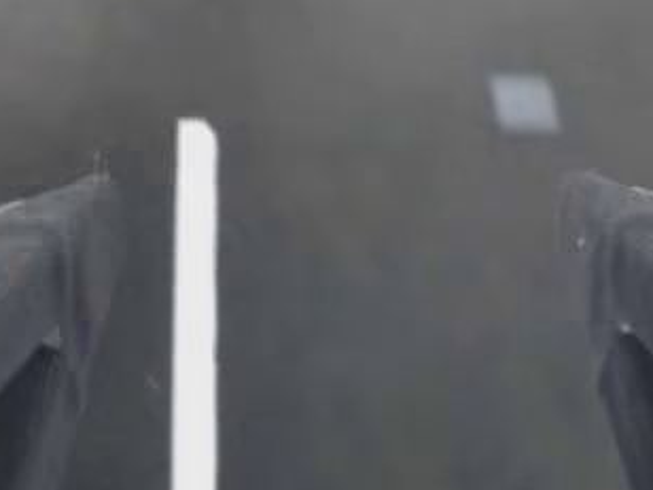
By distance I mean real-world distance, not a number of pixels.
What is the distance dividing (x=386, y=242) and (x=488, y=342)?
43 mm

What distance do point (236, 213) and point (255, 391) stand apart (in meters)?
0.058

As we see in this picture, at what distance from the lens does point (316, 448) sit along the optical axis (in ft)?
1.210

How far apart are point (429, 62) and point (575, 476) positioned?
14.5 cm

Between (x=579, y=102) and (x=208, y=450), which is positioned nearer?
(x=208, y=450)

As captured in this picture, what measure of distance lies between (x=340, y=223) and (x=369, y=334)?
38mm

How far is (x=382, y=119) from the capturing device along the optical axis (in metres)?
0.428

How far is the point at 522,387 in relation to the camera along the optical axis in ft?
1.257

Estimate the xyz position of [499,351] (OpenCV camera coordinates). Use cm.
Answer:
(4.9, 3.0, 38.8)

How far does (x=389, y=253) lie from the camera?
402mm

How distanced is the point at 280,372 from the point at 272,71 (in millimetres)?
107

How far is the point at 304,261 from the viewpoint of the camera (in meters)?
0.399

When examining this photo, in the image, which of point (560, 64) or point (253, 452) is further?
point (560, 64)

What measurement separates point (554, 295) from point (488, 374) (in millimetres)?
34

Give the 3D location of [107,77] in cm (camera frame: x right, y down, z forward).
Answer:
(-6.9, -5.3, 42.8)

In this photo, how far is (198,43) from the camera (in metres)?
0.438

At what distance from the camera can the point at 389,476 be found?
36.6cm

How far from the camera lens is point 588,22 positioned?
0.456 meters

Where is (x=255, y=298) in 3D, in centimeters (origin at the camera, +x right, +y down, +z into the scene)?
(-2.0, 1.5, 39.1)

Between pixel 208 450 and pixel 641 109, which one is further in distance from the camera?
pixel 641 109

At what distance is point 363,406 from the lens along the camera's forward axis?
0.377 metres
